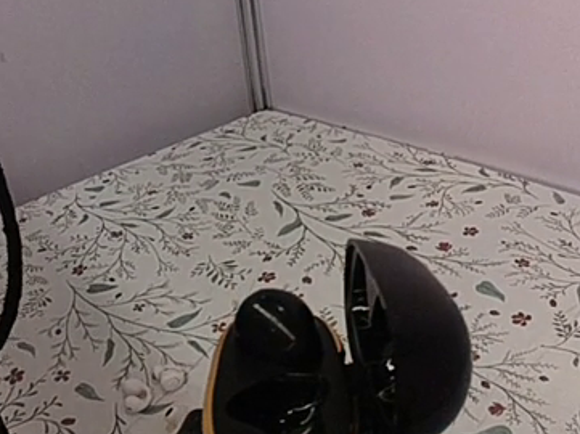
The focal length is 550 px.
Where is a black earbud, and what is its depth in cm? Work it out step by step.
Location: (277, 330)
Endpoints: (238, 313), (318, 339)
Apparent size = √((318 - 238)² + (339 - 313)²) = 84 px
Physical size ≈ 1.5 cm
Depth = focal length · physical size / apparent size = 550 · 1.5 / 84 = 9.8 cm
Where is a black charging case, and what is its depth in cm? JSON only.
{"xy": [402, 393], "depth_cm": 7.6}
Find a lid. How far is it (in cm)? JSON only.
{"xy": [405, 322], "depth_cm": 8.3}
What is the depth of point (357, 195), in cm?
64.1
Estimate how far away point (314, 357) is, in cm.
8.8
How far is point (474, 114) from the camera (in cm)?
68.1
